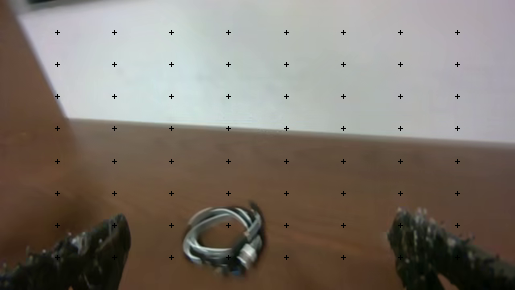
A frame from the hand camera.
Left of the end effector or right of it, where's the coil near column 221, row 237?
Left
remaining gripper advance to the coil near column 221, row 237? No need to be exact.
9 inches
